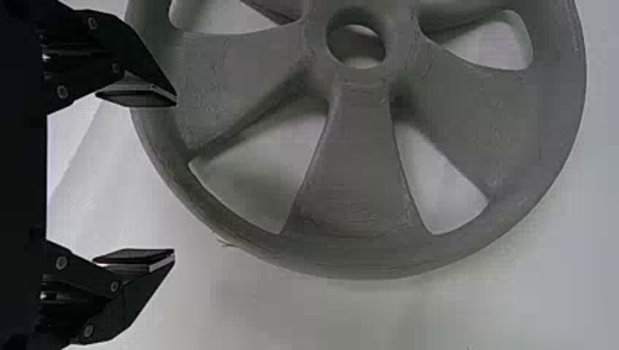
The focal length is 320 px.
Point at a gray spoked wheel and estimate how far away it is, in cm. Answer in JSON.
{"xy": [497, 115], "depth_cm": 21.1}
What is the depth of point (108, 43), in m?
0.107
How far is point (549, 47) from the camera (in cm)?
21.1
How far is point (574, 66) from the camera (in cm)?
19.6
